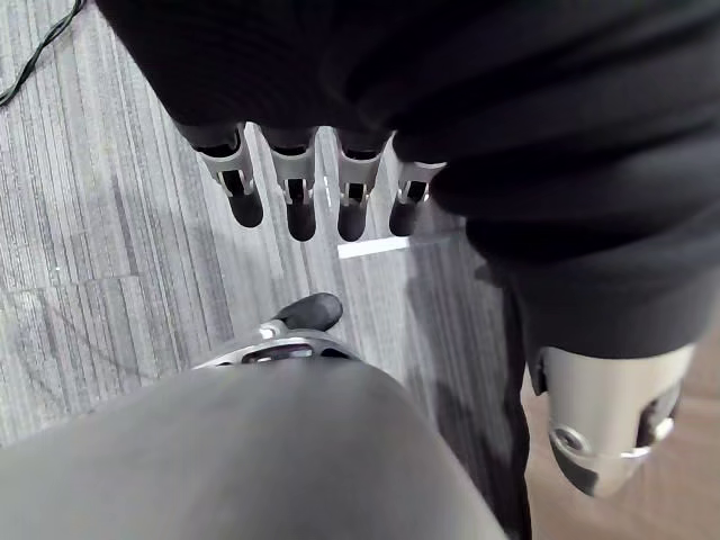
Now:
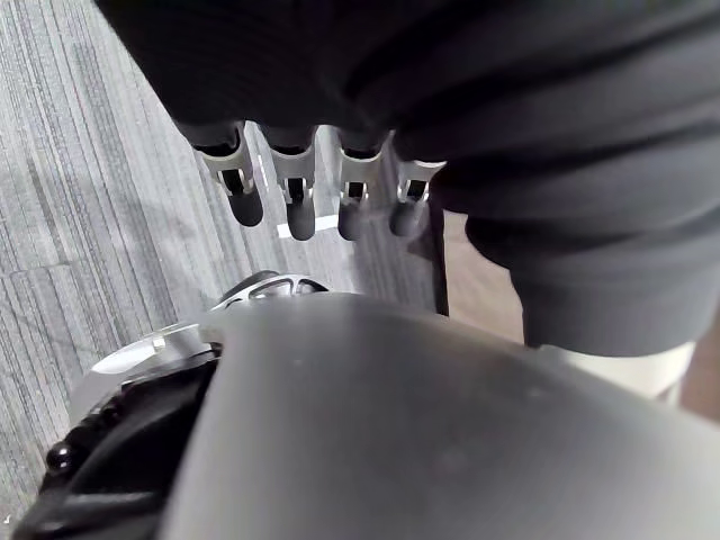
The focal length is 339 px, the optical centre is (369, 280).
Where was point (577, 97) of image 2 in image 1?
on the gripper
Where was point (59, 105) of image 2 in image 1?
[145, 126]
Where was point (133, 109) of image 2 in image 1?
hidden
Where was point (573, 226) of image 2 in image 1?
on the gripper
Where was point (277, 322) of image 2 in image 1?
moved
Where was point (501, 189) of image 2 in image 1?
on the gripper
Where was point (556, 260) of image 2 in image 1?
on the gripper
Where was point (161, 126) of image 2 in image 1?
hidden
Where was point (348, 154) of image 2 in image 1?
on the gripper
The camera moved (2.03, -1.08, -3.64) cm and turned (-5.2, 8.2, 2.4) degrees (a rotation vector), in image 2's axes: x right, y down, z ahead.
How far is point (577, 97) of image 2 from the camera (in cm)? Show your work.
Match in image 1: it moves with the camera, so can't triangulate
Estimated depth: about 4.5 cm
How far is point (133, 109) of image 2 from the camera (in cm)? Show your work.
Match in image 1: hidden, so can't triangulate
Estimated depth: about 46.2 cm
